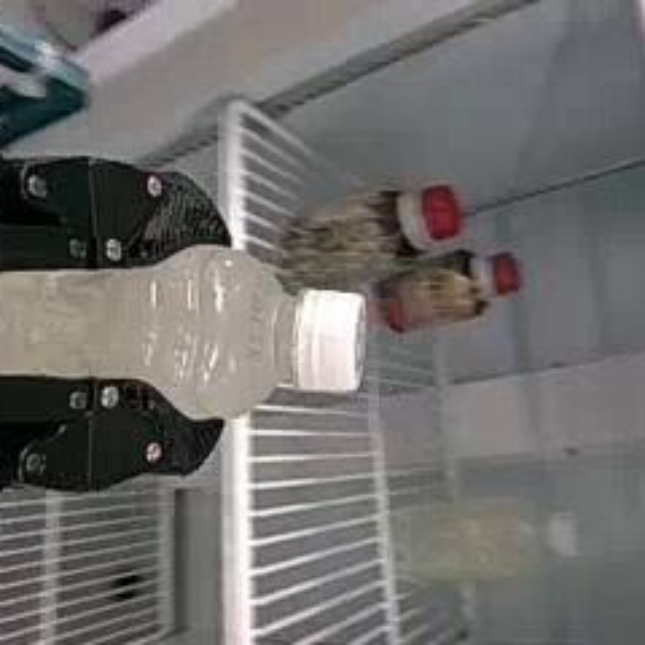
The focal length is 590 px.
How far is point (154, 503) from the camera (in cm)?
79.9
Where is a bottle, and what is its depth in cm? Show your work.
Position in the image: (442, 291)
Edge pixels: (381, 314), (518, 264)
Apparent size = √((518 − 381)² + (314 − 264)²) = 146 px
Actual size ≈ 13.1 cm
Distance = focal length × actual size ÷ apparent size = 590 × 13.1 ÷ 146 = 52.9 cm
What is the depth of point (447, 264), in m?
0.514
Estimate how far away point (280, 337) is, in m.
0.162
